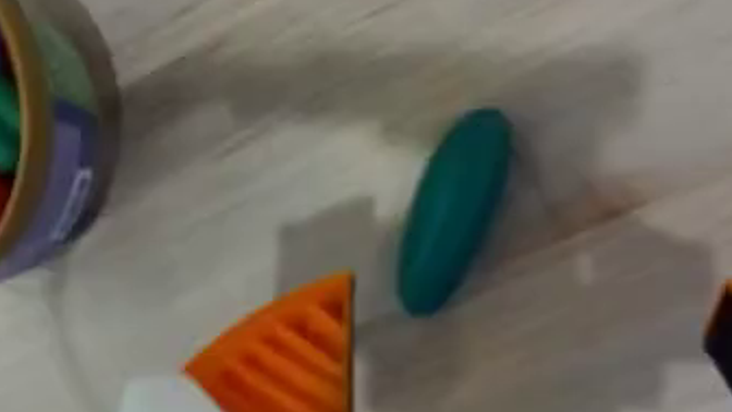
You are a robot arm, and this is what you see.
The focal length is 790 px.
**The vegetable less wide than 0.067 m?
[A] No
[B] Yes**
B

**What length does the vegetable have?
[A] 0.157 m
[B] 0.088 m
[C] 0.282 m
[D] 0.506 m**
B

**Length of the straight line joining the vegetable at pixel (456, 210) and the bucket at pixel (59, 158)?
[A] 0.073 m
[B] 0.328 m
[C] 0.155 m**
C

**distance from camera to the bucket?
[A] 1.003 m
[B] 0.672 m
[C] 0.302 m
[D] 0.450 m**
C

